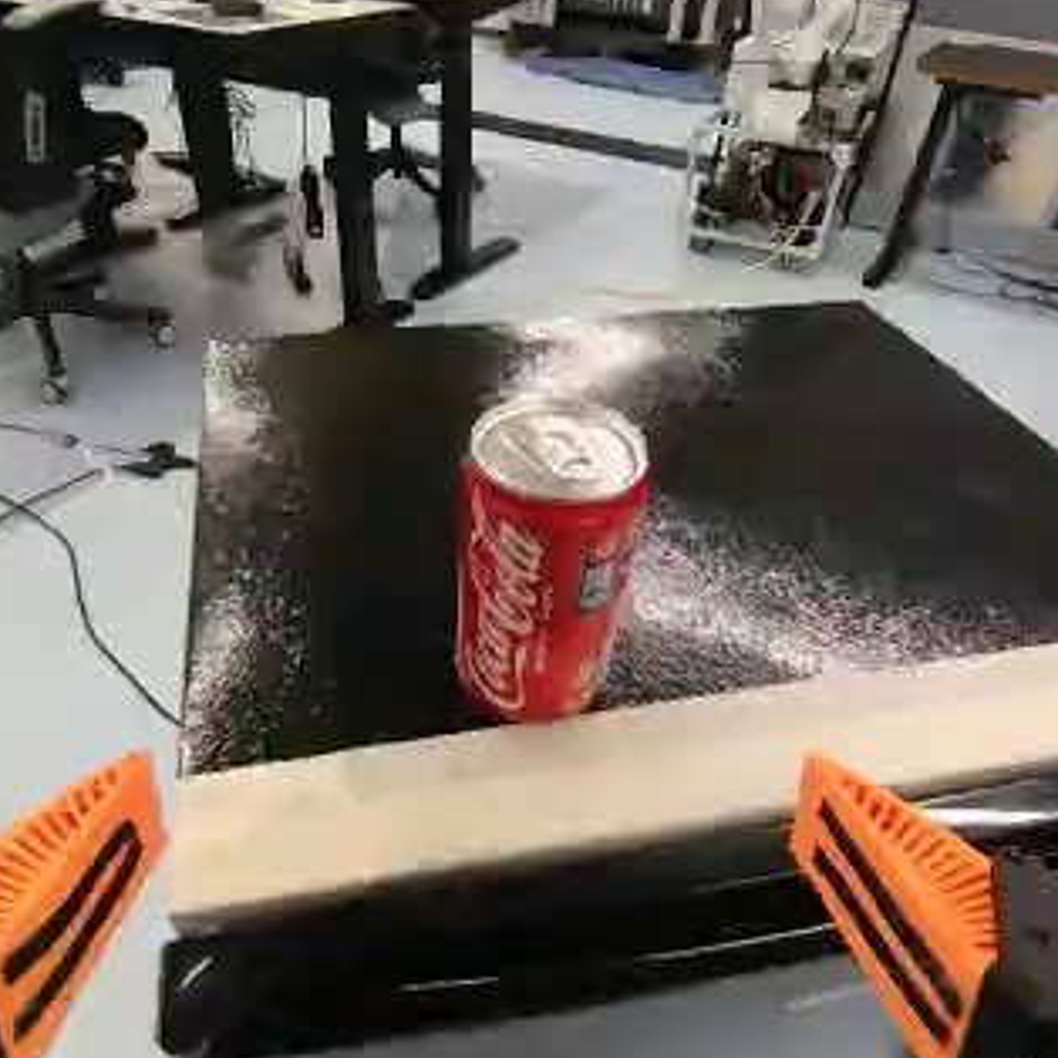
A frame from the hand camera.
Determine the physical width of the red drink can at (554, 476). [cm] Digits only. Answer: 5.6
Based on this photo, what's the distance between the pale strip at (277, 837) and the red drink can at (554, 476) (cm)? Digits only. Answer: 14.9
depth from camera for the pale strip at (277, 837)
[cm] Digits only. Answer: 26.8
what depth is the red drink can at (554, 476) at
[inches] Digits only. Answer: 9.6
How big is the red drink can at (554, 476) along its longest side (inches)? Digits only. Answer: 4.6
